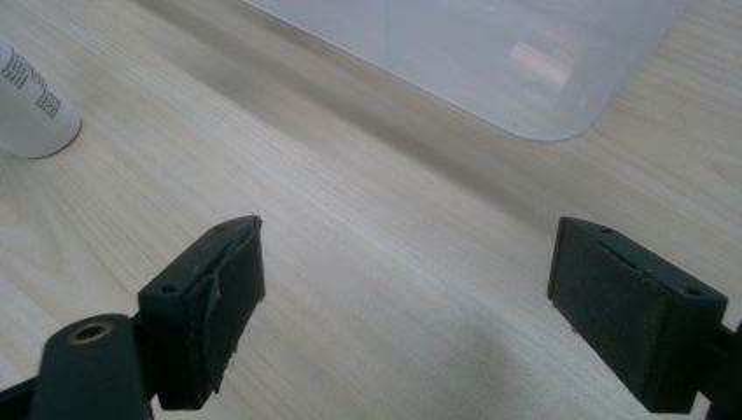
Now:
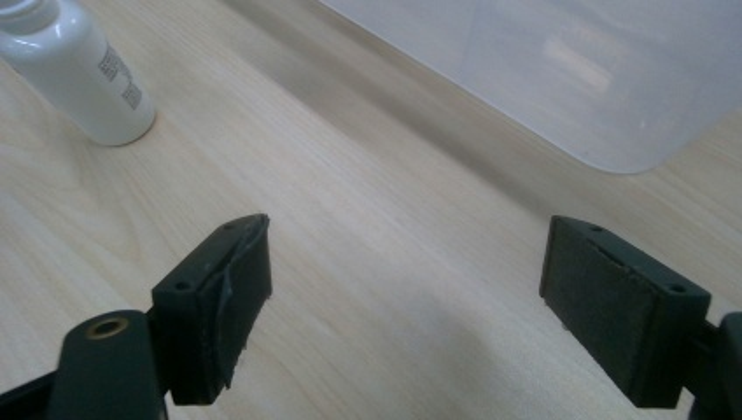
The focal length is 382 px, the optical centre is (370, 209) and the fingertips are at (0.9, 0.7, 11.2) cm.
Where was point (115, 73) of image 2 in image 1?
[24, 80]
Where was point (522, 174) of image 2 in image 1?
[455, 151]
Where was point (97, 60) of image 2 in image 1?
[2, 67]
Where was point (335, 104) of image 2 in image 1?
[264, 99]
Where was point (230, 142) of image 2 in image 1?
[157, 144]
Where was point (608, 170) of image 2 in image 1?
[537, 139]
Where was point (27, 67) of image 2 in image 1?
out of view
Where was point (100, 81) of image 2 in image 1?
[7, 89]
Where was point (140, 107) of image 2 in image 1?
[60, 116]
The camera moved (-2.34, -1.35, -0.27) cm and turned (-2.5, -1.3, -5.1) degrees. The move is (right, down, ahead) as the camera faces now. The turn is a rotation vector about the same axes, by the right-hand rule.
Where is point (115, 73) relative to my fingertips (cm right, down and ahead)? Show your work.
Same point in image 1: (24, 80)
Lens distortion: small
With the camera's turn undone = (24, 80) rotated by (2.5, 1.3, 5.1) degrees = (47, 34)
Shift in x = 47 - 115 = -68 px
Pixels from centre = 47 - 370 = -323 px
Depth = (focal length * move right - pixels from centre * move ahead) / shift = (382 * (-2.34) - (-323) * (-0.27)) / (-68) = (-893.88 - 87.21) / (-68) = -981.09 / (-68) = 14.4 cm
Right of the camera = (x - centre x) * depth / focal length = (115 - 370) * 14.4 / 382 = -9.6 cm
Down from the camera = (y - centre y) * depth / focal length = (73 - 209) * 14.4 / 382 = -5.1 cm
Offset = (right, down, depth) - fingertips = (-9.6, -5.1, 14.4) - (0.9, 0.7, 11.2) = (-10.5, -5.8, 3.2) cm
Between the fingers? no
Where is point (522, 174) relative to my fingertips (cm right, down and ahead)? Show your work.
Same point in image 1: (455, 151)
Lens distortion: small
With the camera's turn undone = (455, 151) rotated by (2.5, 1.3, 5.1) degrees = (470, 142)
Shift in x = 470 - 522 = -52 px
Pixels from centre = 470 - 370 = 100 px
Depth = (focal length * move right - pixels from centre * move ahead) / shift = (382 * (-2.34) - 100 * (-0.27)) / (-52) = (-893.88 - (-27)) / (-52) = -866.88 / (-52) = 16.7 cm
Right of the camera = (x - centre x) * depth / focal length = (522 - 370) * 16.7 / 382 = 6.6 cm
Down from the camera = (y - centre y) * depth / focal length = (174 - 209) * 16.7 / 382 = -1.5 cm
Offset = (right, down, depth) - fingertips = (6.6, -1.5, 16.7) - (0.9, 0.7, 11.2) = (5.7, -2.2, 5.5) cm
Between the fingers? no
